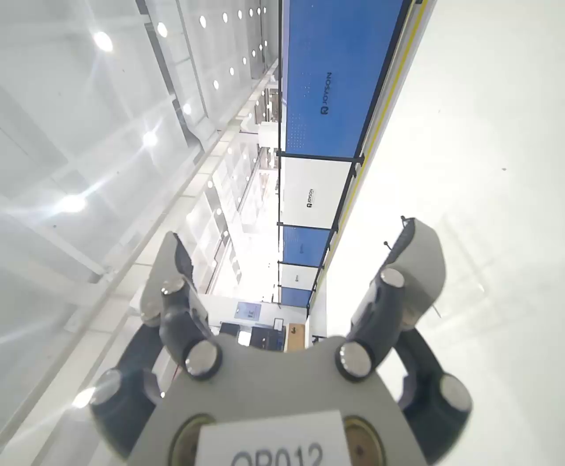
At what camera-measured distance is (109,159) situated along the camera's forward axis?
240.4cm

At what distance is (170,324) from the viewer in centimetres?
6.9

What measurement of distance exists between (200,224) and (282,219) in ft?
6.733

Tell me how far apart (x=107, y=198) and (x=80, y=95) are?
44.68 inches

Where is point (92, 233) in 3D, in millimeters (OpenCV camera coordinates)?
(-2415, 141, 2442)

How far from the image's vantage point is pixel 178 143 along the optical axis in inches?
131.50

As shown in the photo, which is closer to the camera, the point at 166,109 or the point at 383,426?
the point at 383,426

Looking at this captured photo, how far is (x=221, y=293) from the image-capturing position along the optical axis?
5.020 meters

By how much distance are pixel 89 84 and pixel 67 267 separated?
213.5 cm

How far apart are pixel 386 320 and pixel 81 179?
10.428 feet

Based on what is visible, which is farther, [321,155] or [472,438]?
[321,155]

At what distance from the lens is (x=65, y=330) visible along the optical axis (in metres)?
2.586

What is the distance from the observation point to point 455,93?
0.234 metres

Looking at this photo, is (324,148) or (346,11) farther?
(324,148)

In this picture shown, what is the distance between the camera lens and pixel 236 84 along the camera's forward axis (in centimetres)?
438.6

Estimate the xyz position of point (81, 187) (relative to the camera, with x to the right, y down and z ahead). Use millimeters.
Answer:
(-2304, -394, 2202)

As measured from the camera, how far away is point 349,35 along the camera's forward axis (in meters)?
1.654
